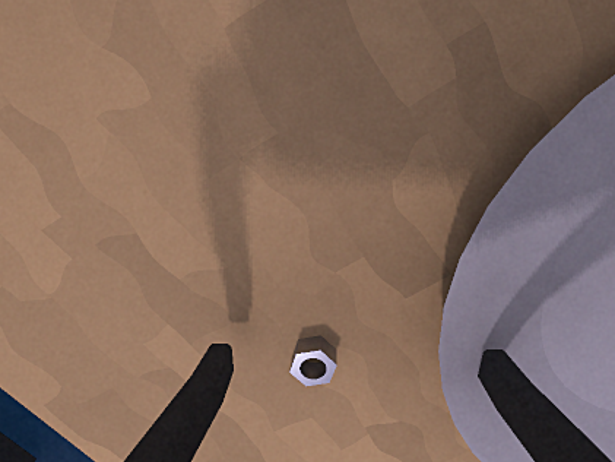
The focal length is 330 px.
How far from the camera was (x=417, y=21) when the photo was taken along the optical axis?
108mm

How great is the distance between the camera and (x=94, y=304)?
16.0cm

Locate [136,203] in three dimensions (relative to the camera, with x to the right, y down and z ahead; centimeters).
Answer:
(-7.0, -1.1, 14.0)

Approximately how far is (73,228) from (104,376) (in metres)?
0.08

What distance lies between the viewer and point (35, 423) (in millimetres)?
1262

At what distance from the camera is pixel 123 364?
17.3 centimetres

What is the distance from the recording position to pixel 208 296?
15.5 cm

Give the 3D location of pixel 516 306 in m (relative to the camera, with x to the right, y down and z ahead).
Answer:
(0.088, 0.031, 0.137)

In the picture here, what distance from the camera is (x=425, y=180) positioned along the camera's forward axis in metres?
0.13

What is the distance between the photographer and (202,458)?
0.20 meters

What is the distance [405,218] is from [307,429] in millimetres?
128

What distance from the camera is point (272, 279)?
15.0cm

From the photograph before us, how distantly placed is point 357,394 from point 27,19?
0.21 m

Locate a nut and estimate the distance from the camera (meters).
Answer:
[313, 369], 0.162 meters
